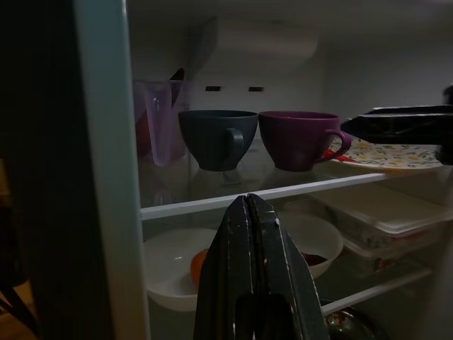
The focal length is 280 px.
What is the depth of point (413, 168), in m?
0.342
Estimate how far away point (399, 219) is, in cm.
38.6
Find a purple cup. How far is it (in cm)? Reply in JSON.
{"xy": [287, 129], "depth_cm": 31.3}
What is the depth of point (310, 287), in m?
0.067
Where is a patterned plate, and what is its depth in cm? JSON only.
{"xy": [364, 154], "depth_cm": 42.1}
